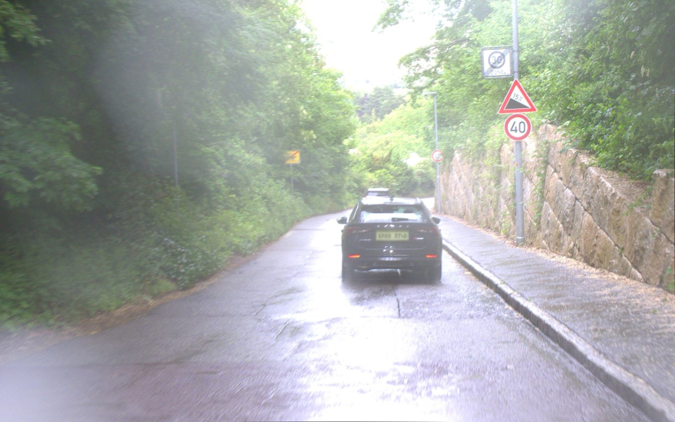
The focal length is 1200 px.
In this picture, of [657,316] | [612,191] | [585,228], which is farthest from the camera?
[585,228]

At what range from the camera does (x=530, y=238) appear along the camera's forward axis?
26232 millimetres

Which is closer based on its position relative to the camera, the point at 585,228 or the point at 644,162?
the point at 644,162

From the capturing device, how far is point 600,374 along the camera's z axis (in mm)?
9880

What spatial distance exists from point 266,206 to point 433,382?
2485cm

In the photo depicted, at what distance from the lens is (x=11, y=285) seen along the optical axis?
514 inches

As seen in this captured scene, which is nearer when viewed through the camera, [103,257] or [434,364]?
[434,364]

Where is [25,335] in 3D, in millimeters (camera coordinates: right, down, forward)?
(-3238, 1337, 12609)

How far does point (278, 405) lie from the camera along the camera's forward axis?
869 centimetres

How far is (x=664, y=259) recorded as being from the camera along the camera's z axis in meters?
15.0

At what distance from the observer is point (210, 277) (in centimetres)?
2076

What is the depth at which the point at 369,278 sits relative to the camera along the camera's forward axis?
1999 centimetres

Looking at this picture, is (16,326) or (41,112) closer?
(16,326)

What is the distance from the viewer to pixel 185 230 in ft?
68.6

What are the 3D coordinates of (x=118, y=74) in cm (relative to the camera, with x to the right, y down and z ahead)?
(-316, -191, 1756)

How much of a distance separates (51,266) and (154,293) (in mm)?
3287

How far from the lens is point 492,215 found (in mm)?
38552

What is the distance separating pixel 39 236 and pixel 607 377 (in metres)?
8.27

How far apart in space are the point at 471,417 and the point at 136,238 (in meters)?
11.0

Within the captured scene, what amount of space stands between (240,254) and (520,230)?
763 cm

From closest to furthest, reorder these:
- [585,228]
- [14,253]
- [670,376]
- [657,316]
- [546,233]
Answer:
[670,376] → [657,316] → [14,253] → [585,228] → [546,233]

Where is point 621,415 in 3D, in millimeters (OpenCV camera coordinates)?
(1946, 1407, 8184)

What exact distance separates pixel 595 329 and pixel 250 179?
78.7 feet
